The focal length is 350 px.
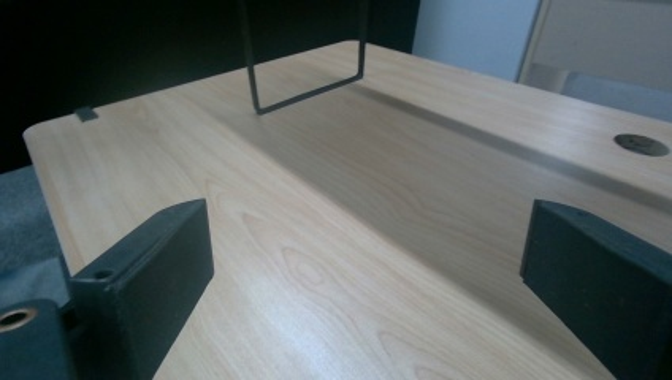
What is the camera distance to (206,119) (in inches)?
24.23

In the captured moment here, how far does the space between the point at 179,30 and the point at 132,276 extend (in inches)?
40.18

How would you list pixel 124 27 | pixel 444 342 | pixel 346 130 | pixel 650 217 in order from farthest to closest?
pixel 124 27 → pixel 346 130 → pixel 650 217 → pixel 444 342

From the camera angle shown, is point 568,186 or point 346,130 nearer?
point 568,186

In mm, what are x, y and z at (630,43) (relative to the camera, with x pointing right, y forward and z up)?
(819, 954, 408)

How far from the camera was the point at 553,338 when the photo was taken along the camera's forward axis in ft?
0.928

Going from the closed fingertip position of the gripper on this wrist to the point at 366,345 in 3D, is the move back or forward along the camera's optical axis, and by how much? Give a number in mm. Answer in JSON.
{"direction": "forward", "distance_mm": 170}

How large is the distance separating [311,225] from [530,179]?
0.296m

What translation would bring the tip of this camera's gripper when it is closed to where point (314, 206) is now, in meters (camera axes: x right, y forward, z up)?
(-0.035, 0.313, -0.014)

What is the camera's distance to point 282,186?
18.16 inches

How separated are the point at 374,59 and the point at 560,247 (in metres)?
0.861

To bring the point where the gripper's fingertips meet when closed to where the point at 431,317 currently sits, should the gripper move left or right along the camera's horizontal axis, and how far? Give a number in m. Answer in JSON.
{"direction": "right", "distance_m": 0.075}

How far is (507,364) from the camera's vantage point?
0.876ft

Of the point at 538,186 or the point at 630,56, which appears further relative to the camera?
the point at 630,56

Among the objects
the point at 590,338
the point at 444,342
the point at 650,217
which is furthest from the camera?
the point at 650,217

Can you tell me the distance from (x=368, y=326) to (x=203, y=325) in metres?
0.143

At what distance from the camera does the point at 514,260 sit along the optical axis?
1.143 ft

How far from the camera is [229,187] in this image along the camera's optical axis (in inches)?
17.97

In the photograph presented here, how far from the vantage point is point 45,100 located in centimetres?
81.7

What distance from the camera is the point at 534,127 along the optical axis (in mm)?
564

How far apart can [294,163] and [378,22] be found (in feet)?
3.726

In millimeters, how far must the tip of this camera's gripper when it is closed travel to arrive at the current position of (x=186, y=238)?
54

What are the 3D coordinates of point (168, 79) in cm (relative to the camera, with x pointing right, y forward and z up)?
(-45.9, 94.4, 30.3)

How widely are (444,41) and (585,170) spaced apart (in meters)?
1.460

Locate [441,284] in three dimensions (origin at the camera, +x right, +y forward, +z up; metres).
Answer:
(0.101, 0.329, -0.091)

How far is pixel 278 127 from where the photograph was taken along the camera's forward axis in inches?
23.23

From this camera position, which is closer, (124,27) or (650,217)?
(650,217)
